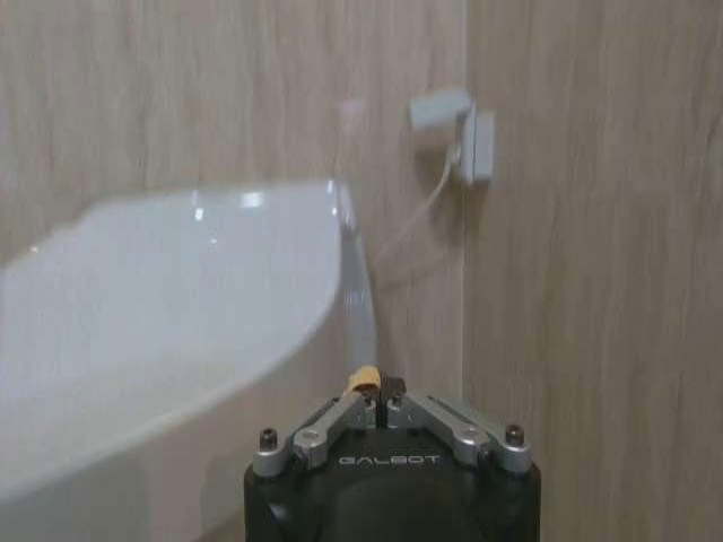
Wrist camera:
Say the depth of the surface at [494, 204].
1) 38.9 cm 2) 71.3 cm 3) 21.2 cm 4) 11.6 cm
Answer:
2
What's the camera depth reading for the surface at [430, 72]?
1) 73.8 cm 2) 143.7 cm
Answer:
1
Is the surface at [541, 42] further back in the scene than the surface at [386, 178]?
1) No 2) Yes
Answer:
1
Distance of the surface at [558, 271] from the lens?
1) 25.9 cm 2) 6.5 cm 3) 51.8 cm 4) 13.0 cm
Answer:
3
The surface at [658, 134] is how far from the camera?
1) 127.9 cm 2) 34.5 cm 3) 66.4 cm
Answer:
2
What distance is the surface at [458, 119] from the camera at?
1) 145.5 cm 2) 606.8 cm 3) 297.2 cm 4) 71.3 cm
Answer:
4
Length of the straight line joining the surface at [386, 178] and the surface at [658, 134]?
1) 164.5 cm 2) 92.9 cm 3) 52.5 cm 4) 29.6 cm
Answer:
3
